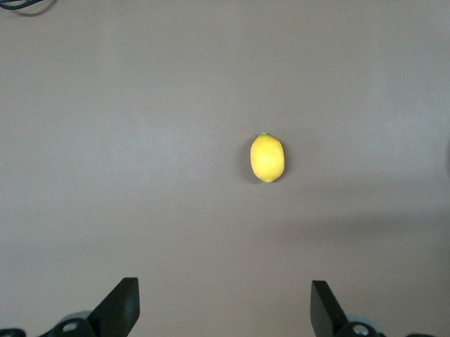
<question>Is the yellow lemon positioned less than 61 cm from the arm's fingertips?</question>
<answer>Yes</answer>
